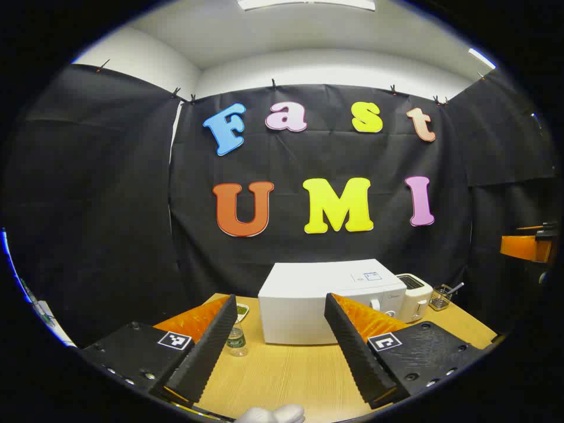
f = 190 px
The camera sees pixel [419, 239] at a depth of 77.5 centimetres.
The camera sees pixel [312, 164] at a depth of 86.9 centimetres.
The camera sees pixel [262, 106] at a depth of 89.3 centimetres.
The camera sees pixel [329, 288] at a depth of 41.1 centimetres.
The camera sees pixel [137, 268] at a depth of 62.8 centimetres.
